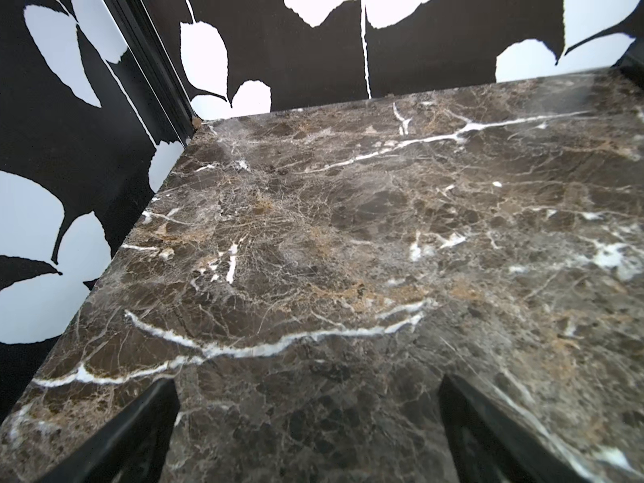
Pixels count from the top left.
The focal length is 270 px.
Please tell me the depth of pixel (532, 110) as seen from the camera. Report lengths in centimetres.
29.2 cm

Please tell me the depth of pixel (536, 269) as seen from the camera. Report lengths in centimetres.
18.9 cm

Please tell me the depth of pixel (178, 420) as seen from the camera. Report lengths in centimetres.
16.1 cm

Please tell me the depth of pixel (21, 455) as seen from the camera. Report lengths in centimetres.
15.8 cm

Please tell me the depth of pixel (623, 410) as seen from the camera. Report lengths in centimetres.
14.0 cm

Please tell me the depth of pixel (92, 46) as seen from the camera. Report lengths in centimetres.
28.7 cm

